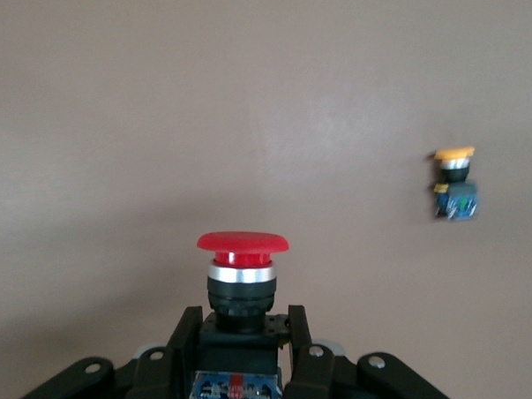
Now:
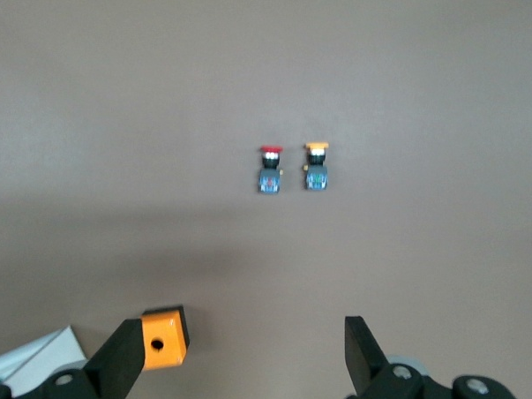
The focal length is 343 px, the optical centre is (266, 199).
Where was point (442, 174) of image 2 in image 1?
out of view
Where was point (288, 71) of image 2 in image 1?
[393, 49]
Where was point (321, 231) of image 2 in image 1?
[464, 277]
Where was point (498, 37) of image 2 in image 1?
out of view
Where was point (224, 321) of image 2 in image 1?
out of view
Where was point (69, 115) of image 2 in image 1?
[68, 159]
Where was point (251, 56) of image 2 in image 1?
[336, 35]
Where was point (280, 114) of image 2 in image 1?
[389, 115]
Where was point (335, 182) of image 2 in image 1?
[477, 203]
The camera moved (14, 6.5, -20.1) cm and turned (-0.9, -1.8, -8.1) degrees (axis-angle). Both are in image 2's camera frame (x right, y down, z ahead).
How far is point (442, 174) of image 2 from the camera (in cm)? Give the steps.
Same point in image 1: out of view, so can't triangulate
Depth by eye ≈ 59.5 cm
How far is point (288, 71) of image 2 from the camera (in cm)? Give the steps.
Same point in image 1: (393, 49)
Lens distortion: small
Without the rotation = (393, 49) rotated by (0.9, 1.8, 8.1) degrees = (427, 61)
Disparity in x = 427 − 288 = 139 px
Pixels from centre = 427 − 266 = 161 px
Depth = (focal length × move right − pixels from centre × move ahead) / disparity = (343 × 14 − 161 × (-20.1)) / 139 = (4802 − (-3236.1)) / 139 = 8038.1 / 139 = 57.8 cm
